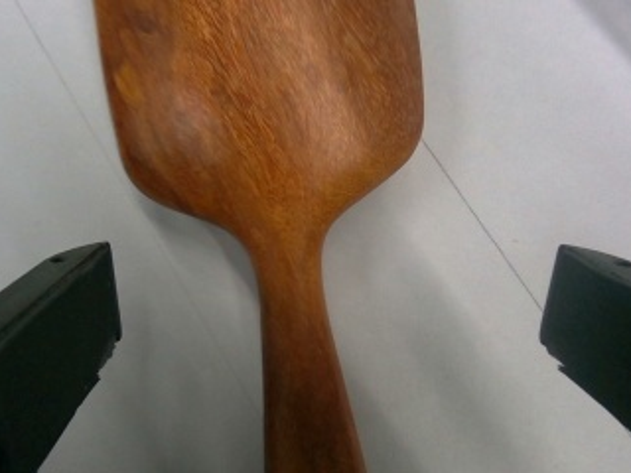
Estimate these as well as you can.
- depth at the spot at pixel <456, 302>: 0.14 m.
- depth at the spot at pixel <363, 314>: 0.14 m.
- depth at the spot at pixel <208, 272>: 0.14 m.
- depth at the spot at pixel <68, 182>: 0.14 m.
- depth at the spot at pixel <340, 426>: 0.09 m.
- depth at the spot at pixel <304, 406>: 0.09 m.
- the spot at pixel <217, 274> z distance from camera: 0.14 m.
